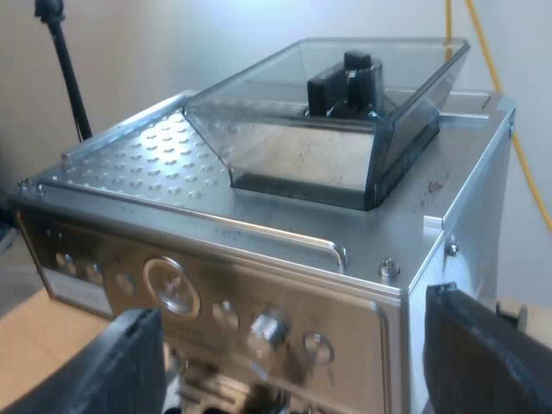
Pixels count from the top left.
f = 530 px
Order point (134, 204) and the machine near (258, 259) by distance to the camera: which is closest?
The machine near (258, 259) is nearer the lens.

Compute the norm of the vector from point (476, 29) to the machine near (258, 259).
About 87.5 cm apart.

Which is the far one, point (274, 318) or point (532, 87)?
Point (532, 87) sits farther back.

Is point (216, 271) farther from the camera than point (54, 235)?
nope

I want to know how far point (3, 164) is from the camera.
Estimated at 219.6 cm.

